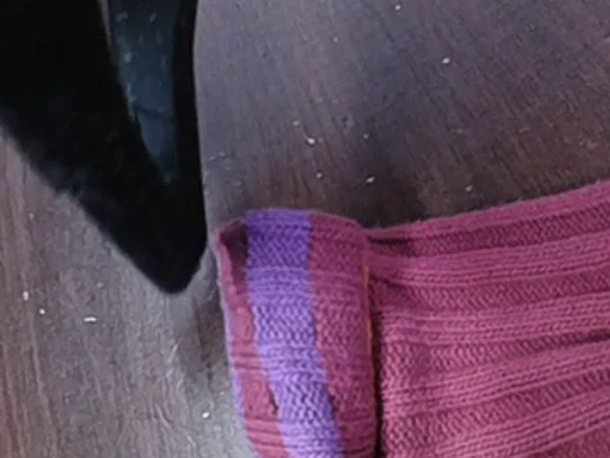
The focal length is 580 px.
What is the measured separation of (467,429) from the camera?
9.2cm

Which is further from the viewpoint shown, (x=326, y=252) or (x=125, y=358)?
(x=125, y=358)

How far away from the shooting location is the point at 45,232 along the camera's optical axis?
0.564 feet

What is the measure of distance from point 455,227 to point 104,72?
0.235 feet

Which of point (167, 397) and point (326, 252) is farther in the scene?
point (167, 397)

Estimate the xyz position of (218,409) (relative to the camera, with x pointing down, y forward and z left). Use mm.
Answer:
(40, 122, 19)

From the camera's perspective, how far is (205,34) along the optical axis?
166mm

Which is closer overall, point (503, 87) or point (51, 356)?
point (503, 87)

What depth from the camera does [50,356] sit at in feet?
0.501

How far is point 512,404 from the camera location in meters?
0.091

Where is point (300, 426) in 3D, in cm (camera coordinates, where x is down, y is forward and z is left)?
(3.1, 8.8, 0.1)

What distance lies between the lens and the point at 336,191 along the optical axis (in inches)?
4.98

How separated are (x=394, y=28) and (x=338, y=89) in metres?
0.021

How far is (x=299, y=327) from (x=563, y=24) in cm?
8.6

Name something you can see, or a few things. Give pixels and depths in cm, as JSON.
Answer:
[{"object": "pink sock", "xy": [554, 361], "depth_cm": 9.1}]

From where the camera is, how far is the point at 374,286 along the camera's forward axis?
0.350ft

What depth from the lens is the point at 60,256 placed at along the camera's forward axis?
164 millimetres

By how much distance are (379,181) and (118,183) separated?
6.6cm
